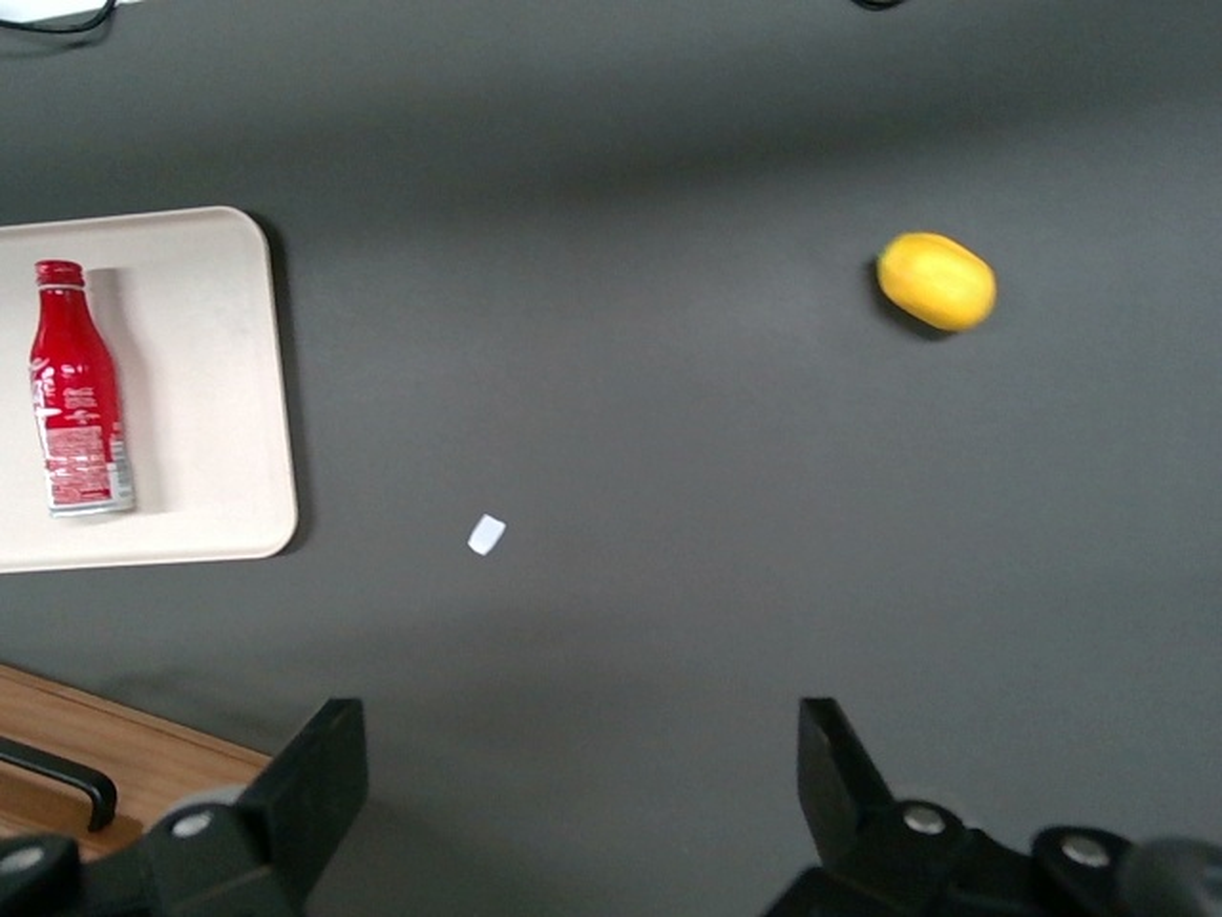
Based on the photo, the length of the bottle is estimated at 18.5 cm.
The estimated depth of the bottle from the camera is 52.8 cm.
